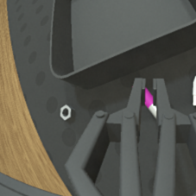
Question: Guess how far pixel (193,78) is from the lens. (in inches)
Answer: 5.7 in

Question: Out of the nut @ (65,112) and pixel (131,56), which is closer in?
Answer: Pixel (131,56)

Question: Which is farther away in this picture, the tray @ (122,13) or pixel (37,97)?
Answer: Pixel (37,97)

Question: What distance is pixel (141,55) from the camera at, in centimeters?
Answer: 14.9 cm

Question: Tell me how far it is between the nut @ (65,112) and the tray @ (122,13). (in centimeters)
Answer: 14.5 cm

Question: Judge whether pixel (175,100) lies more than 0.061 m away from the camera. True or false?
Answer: True

